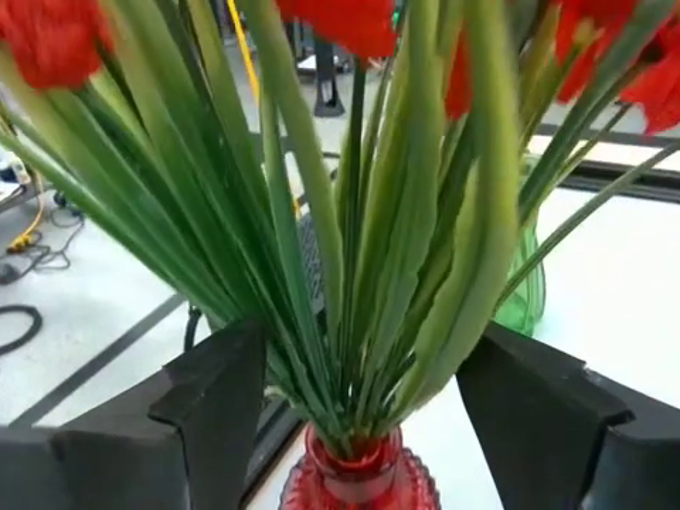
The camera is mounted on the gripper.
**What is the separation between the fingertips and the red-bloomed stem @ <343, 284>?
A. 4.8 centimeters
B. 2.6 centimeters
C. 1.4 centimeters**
B. 2.6 centimeters

